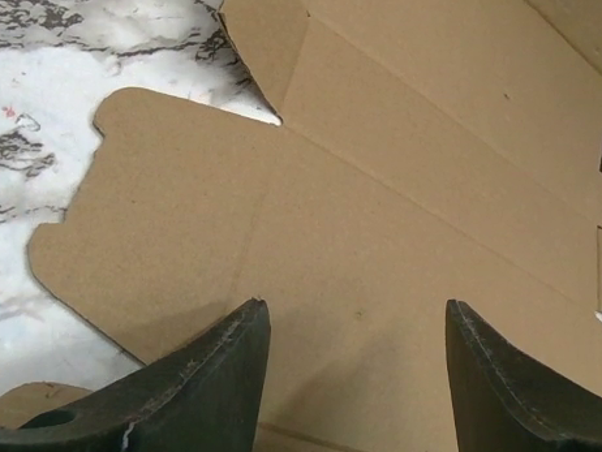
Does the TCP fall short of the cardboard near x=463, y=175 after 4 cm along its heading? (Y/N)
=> Y
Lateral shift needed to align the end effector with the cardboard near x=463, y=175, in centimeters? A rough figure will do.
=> 4 cm right
